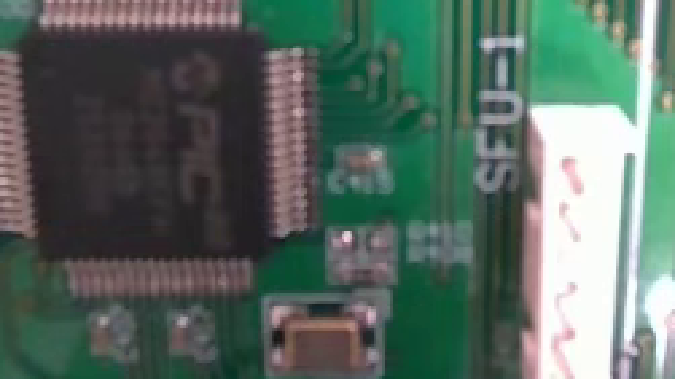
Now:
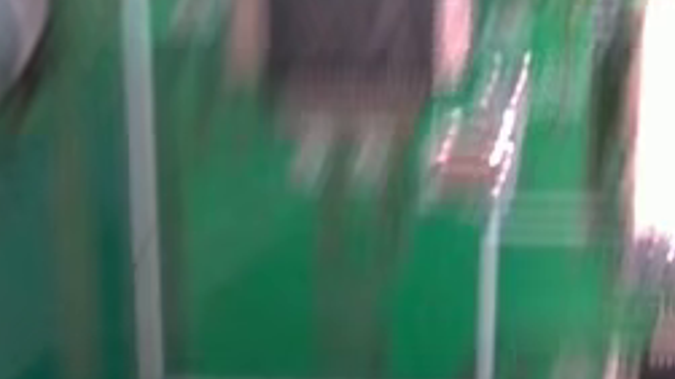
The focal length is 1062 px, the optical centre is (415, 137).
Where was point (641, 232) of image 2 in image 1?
out of view
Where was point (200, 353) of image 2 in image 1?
out of view
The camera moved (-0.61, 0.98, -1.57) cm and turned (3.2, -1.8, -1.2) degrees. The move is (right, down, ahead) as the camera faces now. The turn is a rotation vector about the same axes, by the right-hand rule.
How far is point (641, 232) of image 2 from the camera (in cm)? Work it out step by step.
In image 1: out of view, so can't triangulate
Depth ≈ 6.3 cm
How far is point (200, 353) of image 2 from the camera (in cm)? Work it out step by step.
In image 1: out of view, so can't triangulate
Depth ≈ 6.6 cm
